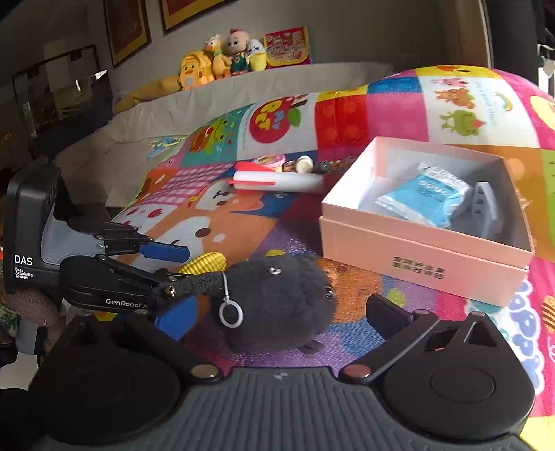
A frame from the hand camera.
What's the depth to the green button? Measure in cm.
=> green button not found
